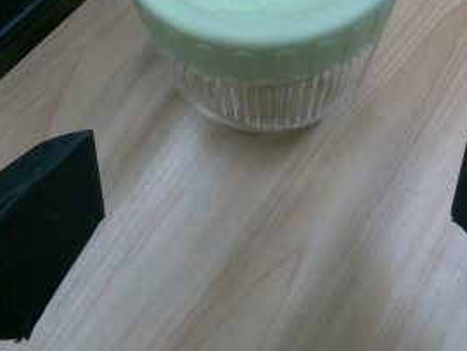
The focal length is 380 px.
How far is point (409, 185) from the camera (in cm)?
14.4
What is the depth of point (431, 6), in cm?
17.7
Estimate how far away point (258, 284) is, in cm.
13.5
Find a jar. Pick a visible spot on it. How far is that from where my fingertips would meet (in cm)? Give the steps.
Where the fingertips would meet: pixel (277, 168), depth ≈ 11.4 cm
Jar: pixel (265, 18), depth ≈ 8.8 cm
Forward = object depth - fingertip depth = 8.8 - 11.4 = -2.6 cm
Right of the fingertips ≈ -0.5 cm
Down from the fingertips ≈ -3.7 cm
Straight-line distance = sqrt(forward^2 + right^2 + down^2) = sqrt((-2.6)^2 + (-0.5)^2 + (-3.7)^2) = 4.5 cm
